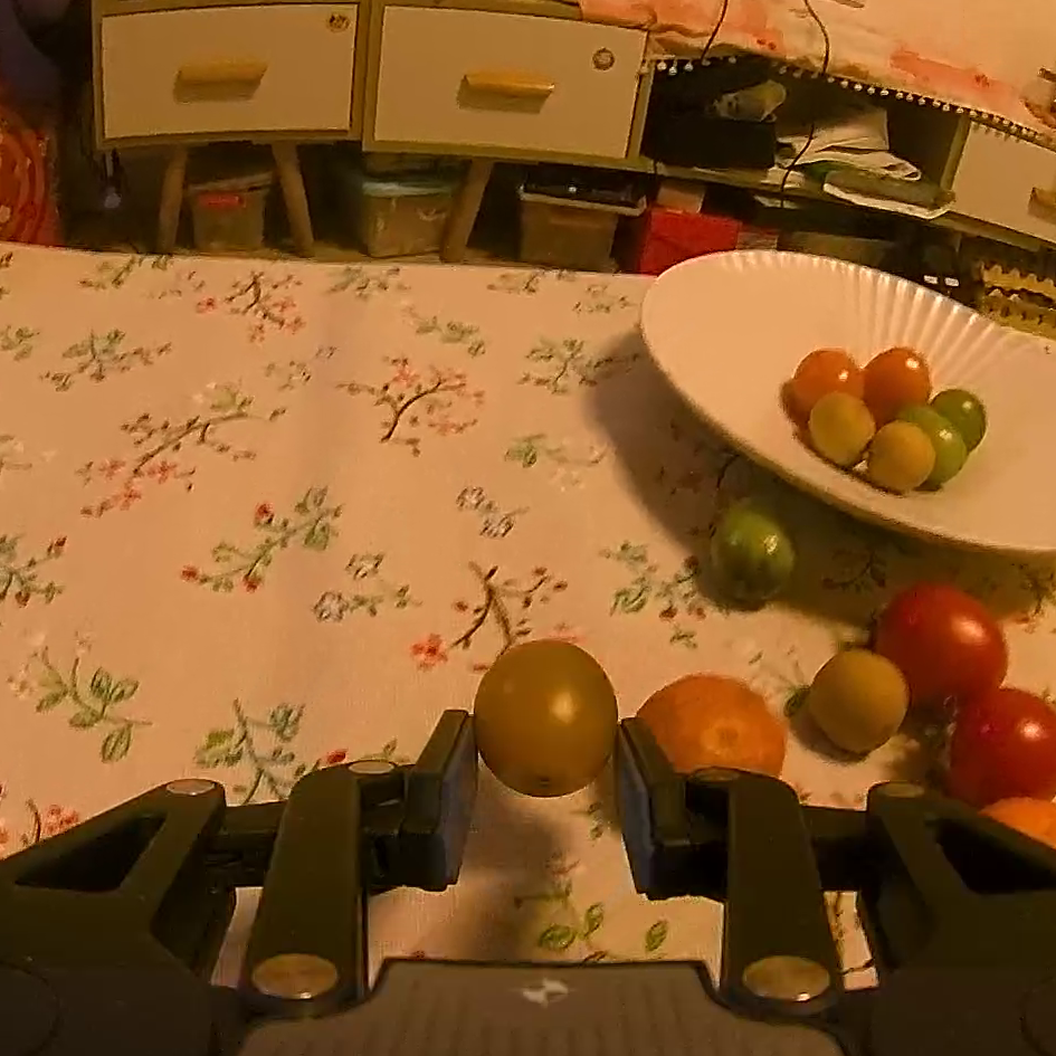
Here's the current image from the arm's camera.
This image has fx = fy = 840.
Q1. Let's figure out how wide the olive-brown round fruit at pixel (546, 715) is. Measure in cm.
A1. Around 2.5 centimetres.

Q2. Which one is less deep in the scene, the floral cloth at pixel (122, 473) or the olive-brown round fruit at pixel (546, 715)?
A2. The olive-brown round fruit.

Q3. Looking at this photo, is the green fruit at pixel (750, 551) or the white plate at pixel (1049, 495) farther from where the picture was taken?
A3. The white plate.

Q4. What's the z-distance of the small yellow fruit at pixel (859, 698) from the camera in cm?
A4. Around 20.4 centimetres.

